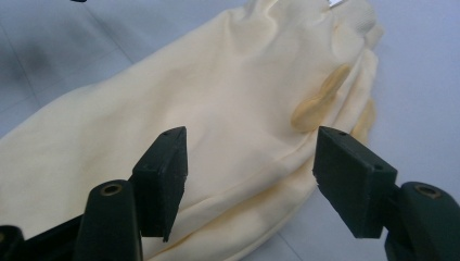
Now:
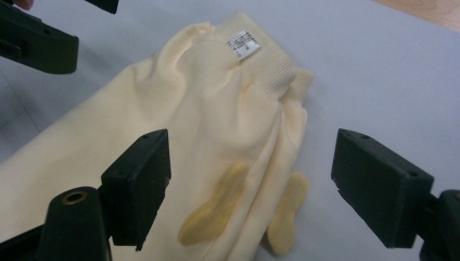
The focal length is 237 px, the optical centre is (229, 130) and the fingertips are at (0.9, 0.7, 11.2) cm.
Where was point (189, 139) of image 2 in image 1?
[288, 60]
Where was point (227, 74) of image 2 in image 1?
[321, 15]
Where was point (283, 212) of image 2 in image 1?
[363, 123]
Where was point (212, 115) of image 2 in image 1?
[312, 41]
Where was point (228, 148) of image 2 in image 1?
[326, 63]
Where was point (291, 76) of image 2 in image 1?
[372, 23]
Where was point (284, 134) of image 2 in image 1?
[364, 66]
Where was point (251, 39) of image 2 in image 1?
out of view
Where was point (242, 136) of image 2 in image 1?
[336, 57]
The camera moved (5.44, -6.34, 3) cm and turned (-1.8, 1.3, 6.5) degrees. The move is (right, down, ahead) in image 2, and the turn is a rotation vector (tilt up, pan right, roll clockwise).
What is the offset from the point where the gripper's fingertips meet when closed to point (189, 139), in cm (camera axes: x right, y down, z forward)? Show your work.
In image 1: (288, 60)
Lens distortion: small
Without the rotation = (288, 60) rotated by (1.8, -1.3, -6.5) degrees = (274, 46)
Shift in y = 46 - 139 = -93 px
Pixels from centre = 46 - 130 = -84 px
Depth = (focal length * move down - pixels from centre * move ahead) / shift = (237 * (-6.34) - (-84) * 3) / (-93) = (-1502.58 - (-252)) / (-93) = -1250.58 / (-93) = 13.4 cm
Right of the camera = (x - centre x) * depth / focal length = (189 - 229) * 13.4 / 237 = -2.3 cm
Down from the camera = (y - centre y) * depth / focal length = (139 - 130) * 13.4 / 237 = 0.5 cm
From the fingertips = (right, down, depth) - fingertips = (-2.3, 0.5, 13.4) - (0.9, 0.7, 11.2) = (-3.2, -0.2, 2.2) cm
Between the fingers? no
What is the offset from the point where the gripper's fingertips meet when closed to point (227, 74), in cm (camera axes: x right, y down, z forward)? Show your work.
In image 1: (321, 15)
Lens distortion: small
Without the rotation = (321, 15) rotated by (1.8, -1.3, -6.5) degrees = (302, -3)
Shift in y = -3 - 74 = -77 px
Pixels from centre = -3 - 130 = -133 px
Depth = (focal length * move down - pixels from centre * move ahead) / shift = (237 * (-6.34) - (-133) * 3) / (-77) = (-1502.58 - (-399)) / (-77) = -1103.58 / (-77) = 14.3 cm
Right of the camera = (x - centre x) * depth / focal length = (227 - 229) * 14.3 / 237 = -0.1 cm
Down from the camera = (y - centre y) * depth / focal length = (74 - 130) * 14.3 / 237 = -3.4 cm
From the fingertips = (right, down, depth) - fingertips = (-0.1, -3.4, 14.3) - (0.9, 0.7, 11.2) = (-1.0, -4.1, 3.1) cm
Between the fingers? no
